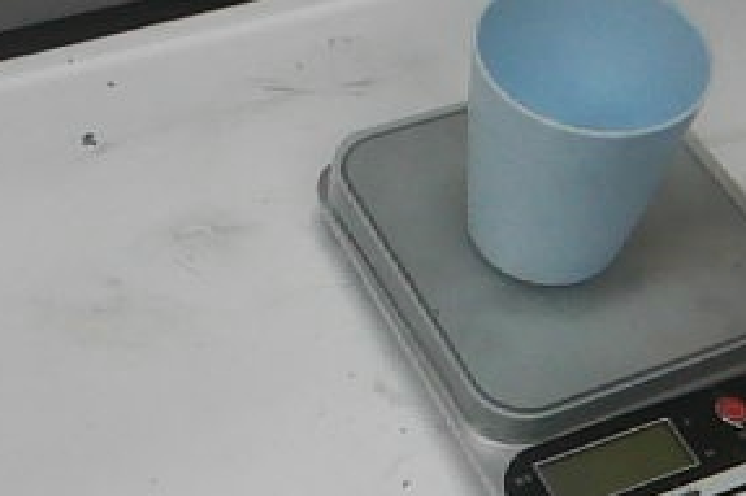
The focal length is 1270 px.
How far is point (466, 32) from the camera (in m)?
0.591
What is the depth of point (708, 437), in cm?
43.9
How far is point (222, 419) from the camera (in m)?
0.456
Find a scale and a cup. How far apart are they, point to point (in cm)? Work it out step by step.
Scale: pixel (658, 411), depth ≈ 44.3 cm
Cup: pixel (591, 66), depth ≈ 43.2 cm
Offset in the image plane ≈ 11.9 cm
Depth offset = 44.3 − 43.2 = 1.1 cm
Straight-line distance = √(offset in the image plane² + depth offset²) = √(11.9² + 1.1²) = 12.0 cm
